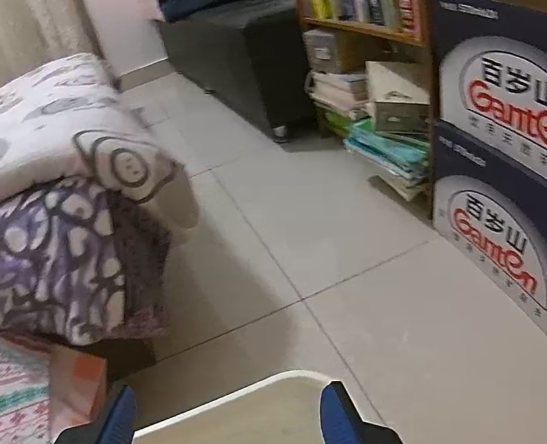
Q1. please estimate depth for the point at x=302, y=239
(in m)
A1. 0.855 m

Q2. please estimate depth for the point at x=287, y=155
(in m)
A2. 1.154 m

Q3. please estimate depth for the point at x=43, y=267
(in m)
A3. 0.429 m

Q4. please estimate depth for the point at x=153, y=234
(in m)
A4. 0.556 m

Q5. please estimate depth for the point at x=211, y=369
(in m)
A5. 0.633 m

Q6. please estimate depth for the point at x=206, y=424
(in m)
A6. 0.289 m

